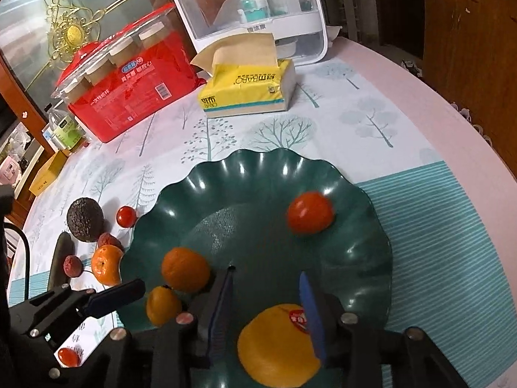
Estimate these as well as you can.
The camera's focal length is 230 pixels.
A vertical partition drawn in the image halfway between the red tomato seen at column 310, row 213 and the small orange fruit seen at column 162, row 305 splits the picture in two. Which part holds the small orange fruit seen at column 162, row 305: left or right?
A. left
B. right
A

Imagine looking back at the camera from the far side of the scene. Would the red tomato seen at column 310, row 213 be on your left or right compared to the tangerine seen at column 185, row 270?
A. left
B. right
A

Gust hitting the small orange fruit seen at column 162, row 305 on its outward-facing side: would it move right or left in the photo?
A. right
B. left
A

